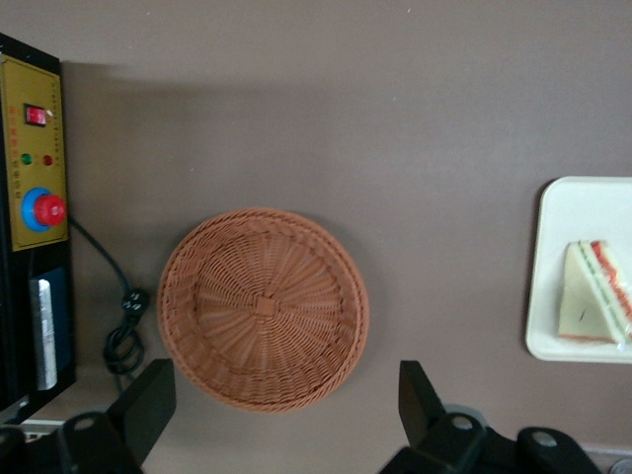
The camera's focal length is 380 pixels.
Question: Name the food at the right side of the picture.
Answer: A sandwich

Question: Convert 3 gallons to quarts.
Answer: 12 quarts

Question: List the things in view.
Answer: Wicker basket, sandwich, white plate, control box, black cable, gripper fingers

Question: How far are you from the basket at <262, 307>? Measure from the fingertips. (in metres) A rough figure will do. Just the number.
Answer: 0.41

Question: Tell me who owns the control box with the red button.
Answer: Can't tell from the photo.

